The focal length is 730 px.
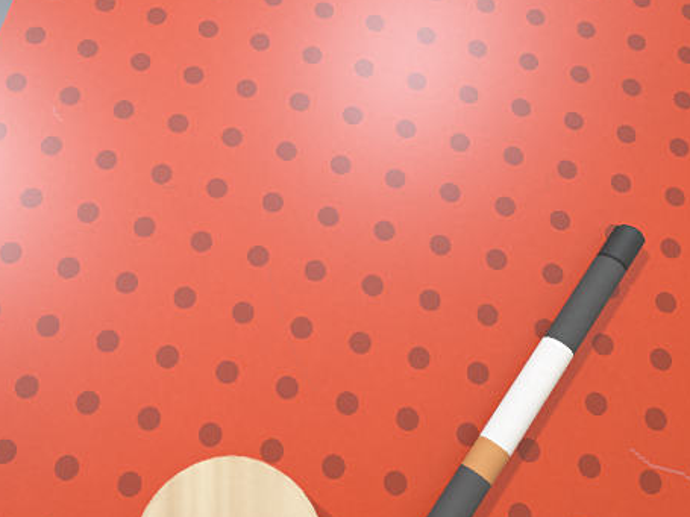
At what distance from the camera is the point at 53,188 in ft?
0.63

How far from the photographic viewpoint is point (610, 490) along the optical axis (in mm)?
193

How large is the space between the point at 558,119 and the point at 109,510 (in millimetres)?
163

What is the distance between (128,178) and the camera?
195mm

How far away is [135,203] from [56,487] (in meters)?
0.07

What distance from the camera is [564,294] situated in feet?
0.67

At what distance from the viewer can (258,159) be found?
0.661ft

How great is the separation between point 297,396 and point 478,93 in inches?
4.04

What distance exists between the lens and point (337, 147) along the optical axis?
206 millimetres

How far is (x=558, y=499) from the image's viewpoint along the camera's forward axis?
0.19 meters

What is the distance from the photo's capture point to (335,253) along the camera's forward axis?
0.20 meters

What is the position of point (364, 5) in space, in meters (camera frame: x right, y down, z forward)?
(0.006, -0.077, 0.218)

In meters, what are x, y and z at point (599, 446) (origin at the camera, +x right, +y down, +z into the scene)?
(0.065, 0.048, 0.195)

